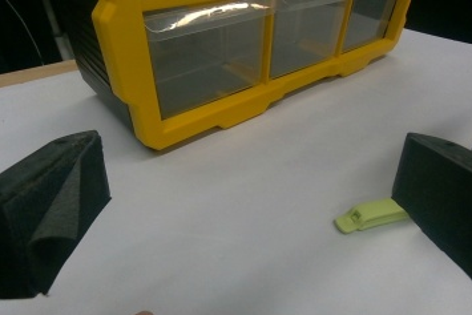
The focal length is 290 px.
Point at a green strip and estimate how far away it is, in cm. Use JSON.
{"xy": [370, 217], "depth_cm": 18.0}
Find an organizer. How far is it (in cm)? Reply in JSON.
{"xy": [241, 60], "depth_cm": 25.8}
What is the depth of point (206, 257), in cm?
16.9
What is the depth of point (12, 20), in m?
1.005
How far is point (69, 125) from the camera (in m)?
0.272
